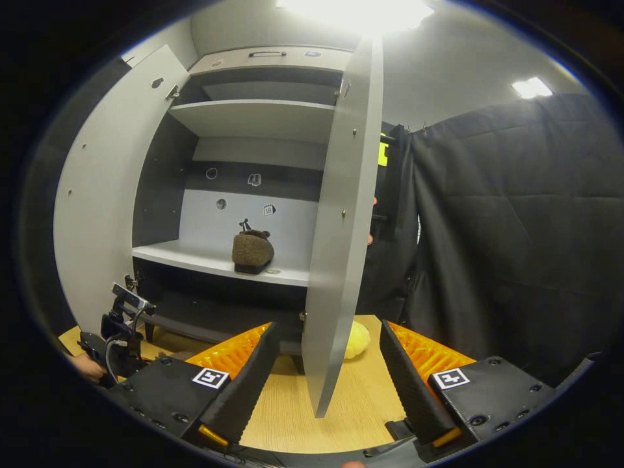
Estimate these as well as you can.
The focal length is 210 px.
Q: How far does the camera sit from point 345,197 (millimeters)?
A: approximately 207 millimeters
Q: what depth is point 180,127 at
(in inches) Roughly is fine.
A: approximately 18 inches
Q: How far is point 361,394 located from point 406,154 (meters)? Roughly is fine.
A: approximately 1.40 meters
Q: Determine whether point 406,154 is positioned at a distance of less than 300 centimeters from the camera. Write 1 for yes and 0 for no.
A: 1
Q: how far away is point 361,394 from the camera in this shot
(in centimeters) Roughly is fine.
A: approximately 39 centimeters
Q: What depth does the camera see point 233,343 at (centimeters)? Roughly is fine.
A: approximately 11 centimeters
